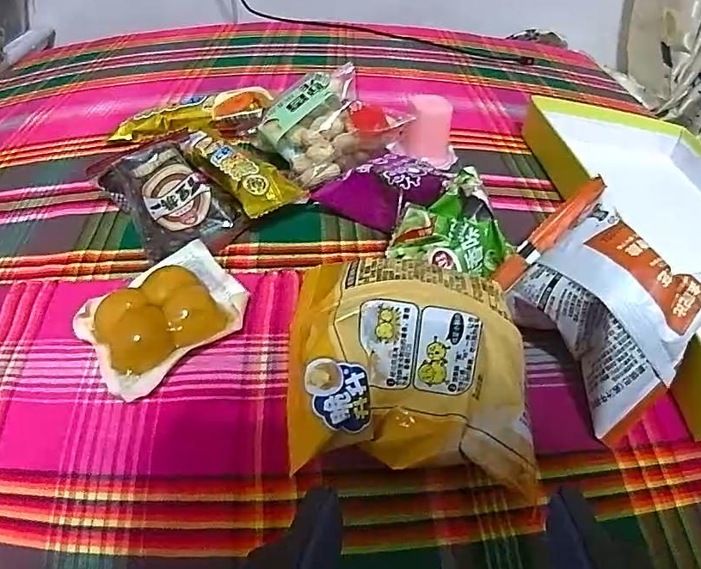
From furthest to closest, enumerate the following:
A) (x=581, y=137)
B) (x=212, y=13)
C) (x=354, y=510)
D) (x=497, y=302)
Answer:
(x=212, y=13)
(x=581, y=137)
(x=497, y=302)
(x=354, y=510)

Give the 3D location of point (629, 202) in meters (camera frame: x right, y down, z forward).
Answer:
(0.186, -0.062, 0.323)

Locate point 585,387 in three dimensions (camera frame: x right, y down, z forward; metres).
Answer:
(0.094, 0.040, 0.195)

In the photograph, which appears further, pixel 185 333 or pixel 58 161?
pixel 58 161

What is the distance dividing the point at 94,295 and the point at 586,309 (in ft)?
0.72

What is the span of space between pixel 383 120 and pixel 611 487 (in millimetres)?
223

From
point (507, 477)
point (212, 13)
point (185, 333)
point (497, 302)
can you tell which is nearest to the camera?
point (507, 477)

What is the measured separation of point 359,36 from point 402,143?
0.31 m

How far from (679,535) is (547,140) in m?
0.27

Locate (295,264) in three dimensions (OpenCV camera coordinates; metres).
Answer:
(-0.027, -0.010, 0.258)

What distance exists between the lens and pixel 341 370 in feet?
0.52

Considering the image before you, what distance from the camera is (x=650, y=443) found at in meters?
0.19

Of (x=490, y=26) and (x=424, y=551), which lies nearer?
(x=424, y=551)

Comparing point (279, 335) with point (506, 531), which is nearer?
point (506, 531)

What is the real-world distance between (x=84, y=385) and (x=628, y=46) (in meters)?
0.94

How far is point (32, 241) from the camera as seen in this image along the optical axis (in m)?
0.27

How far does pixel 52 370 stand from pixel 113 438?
52mm

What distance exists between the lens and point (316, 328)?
171mm

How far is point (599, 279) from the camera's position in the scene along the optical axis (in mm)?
180

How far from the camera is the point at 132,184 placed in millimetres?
266

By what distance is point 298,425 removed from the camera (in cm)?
15.5

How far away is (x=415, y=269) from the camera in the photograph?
0.19 m

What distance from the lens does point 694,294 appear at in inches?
6.73
